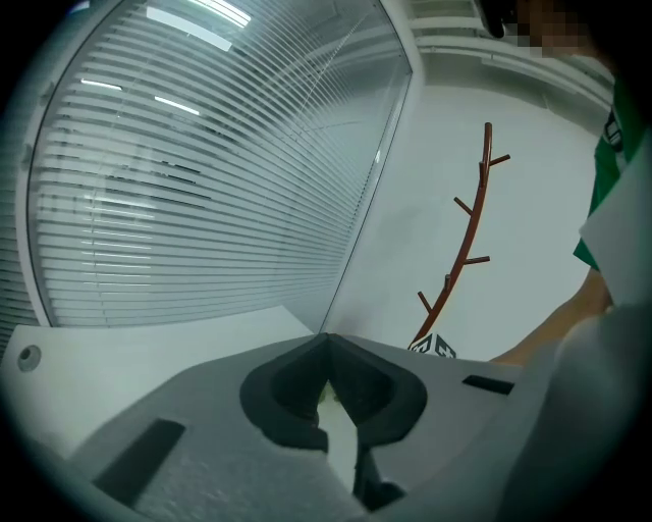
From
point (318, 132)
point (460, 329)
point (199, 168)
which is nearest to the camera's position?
point (199, 168)

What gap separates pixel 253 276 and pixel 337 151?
533 mm

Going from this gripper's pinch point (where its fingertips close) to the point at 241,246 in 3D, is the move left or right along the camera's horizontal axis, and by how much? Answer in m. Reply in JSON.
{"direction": "left", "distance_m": 0.228}

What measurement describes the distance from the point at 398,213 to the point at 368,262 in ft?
1.01

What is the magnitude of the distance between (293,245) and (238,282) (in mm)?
216

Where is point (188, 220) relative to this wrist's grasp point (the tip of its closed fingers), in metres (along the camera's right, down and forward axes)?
(-0.297, -0.135, 0.149)

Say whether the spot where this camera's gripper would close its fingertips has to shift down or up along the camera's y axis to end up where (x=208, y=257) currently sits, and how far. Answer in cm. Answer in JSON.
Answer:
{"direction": "up", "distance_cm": 5.7}

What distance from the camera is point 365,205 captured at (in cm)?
77.6

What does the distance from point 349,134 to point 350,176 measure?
0.18 metres

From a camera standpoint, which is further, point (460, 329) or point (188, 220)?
point (460, 329)

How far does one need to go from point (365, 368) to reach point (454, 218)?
2.901 ft

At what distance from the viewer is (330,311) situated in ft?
2.98

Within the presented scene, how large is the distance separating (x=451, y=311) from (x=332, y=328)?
2.232ft

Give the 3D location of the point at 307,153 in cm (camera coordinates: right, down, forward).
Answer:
(-5.5, -32.4, 41.6)

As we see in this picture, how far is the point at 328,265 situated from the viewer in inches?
29.16

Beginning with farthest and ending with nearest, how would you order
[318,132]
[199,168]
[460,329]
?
[460,329], [318,132], [199,168]

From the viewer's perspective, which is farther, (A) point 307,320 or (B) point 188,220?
(A) point 307,320

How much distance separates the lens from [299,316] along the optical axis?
27.17 inches

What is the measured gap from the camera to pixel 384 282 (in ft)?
2.56

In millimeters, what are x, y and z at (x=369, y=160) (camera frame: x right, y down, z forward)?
(229, -510, 702)

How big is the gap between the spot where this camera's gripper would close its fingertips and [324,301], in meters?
0.74

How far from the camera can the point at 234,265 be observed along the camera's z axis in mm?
380

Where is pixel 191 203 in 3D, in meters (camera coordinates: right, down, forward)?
(-0.279, -0.116, 0.250)

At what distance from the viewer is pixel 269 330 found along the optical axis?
40.9 cm

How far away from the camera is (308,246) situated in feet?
1.90

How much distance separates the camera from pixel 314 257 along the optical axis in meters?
0.63
